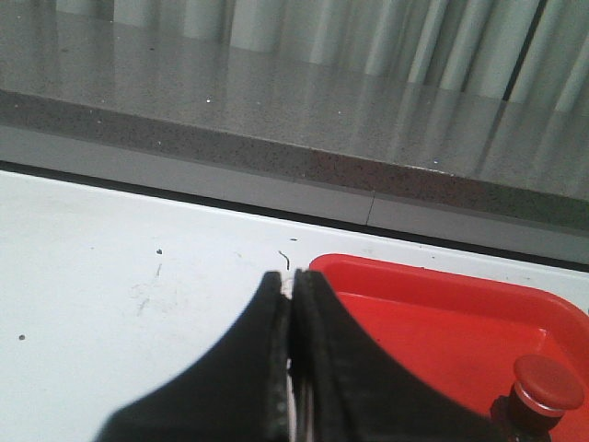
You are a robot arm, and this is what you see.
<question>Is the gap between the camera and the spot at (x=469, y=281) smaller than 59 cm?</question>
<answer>Yes.</answer>
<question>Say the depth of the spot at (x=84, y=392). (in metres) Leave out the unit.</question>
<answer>0.291</answer>
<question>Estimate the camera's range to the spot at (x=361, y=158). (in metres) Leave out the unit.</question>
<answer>0.523</answer>
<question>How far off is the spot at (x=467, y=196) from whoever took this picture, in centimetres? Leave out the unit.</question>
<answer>53.6</answer>
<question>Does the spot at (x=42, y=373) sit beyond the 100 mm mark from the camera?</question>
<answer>Yes.</answer>
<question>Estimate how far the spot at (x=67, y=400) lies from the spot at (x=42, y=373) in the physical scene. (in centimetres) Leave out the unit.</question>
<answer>2.9</answer>
